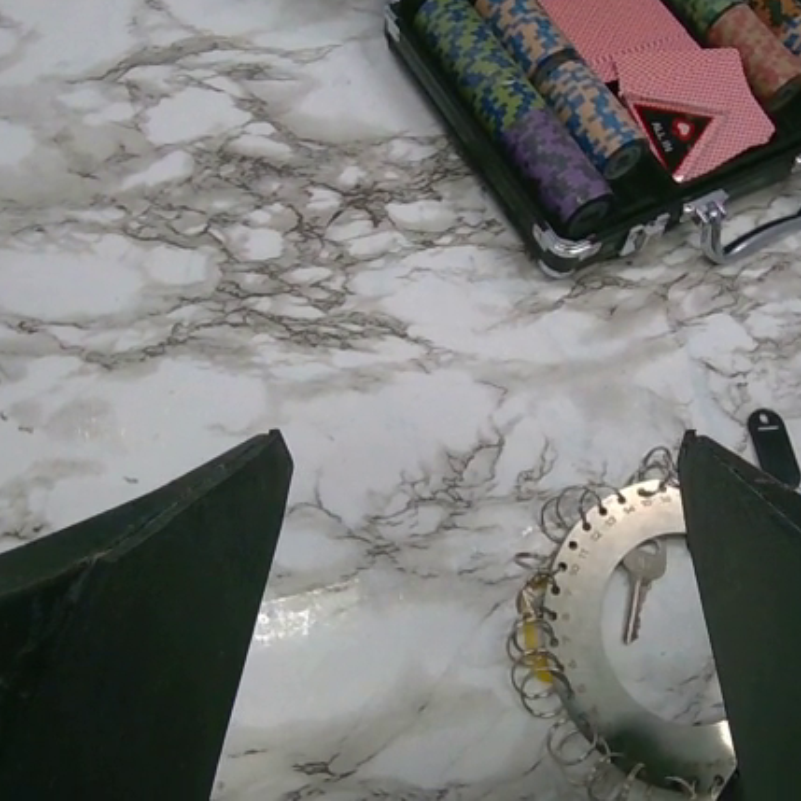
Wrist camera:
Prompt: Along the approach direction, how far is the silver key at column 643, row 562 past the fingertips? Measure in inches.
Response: Approximately 2.9 inches

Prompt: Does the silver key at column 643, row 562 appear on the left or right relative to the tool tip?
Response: Right

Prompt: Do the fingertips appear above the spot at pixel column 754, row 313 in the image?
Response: No

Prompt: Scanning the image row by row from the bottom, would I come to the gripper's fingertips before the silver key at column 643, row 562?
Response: No

